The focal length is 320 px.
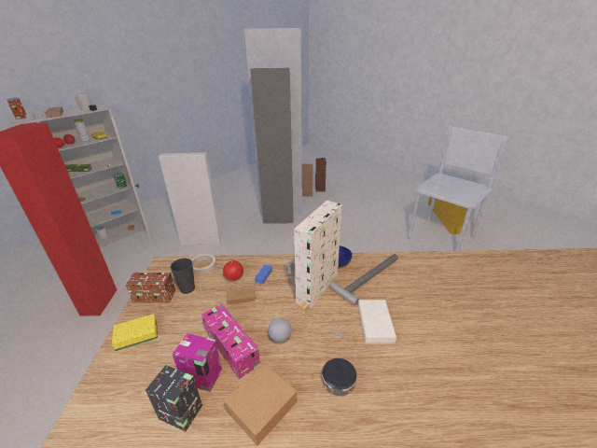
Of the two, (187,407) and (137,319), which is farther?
(137,319)

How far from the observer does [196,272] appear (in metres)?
1.16

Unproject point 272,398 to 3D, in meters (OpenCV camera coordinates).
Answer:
(-0.059, 0.397, 0.732)

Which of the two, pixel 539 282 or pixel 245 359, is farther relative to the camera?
pixel 539 282

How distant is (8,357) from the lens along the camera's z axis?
176.3 cm

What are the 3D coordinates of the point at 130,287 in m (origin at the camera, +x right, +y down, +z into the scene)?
(-0.533, 0.199, 1.014)

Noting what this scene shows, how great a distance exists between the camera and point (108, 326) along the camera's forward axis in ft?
6.35

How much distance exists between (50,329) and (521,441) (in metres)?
2.33

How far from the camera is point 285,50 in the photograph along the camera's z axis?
234.2 cm

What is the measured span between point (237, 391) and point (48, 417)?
53.31 inches

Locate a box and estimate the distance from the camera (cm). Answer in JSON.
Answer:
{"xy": [376, 321], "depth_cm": 94.3}

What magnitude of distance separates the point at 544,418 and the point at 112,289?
7.503ft

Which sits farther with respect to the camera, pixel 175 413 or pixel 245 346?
pixel 245 346

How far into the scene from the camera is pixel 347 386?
2.511ft

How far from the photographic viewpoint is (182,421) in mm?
693

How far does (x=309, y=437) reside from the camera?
70.3cm

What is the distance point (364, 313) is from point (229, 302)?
0.43 meters

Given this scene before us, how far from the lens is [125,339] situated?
2.931 ft
